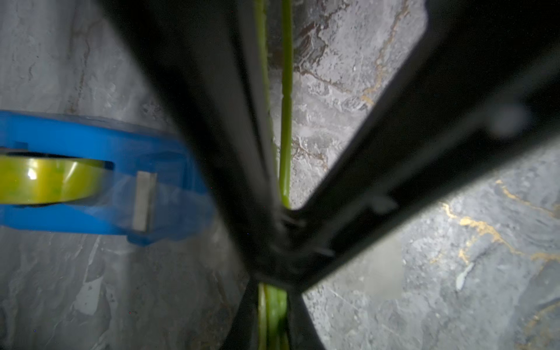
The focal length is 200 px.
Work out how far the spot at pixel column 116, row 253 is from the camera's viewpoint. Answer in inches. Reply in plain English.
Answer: I'd say 5.5in.
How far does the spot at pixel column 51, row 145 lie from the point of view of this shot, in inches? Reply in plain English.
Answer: 3.6in or so.
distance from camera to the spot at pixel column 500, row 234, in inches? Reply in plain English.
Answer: Around 3.7in.
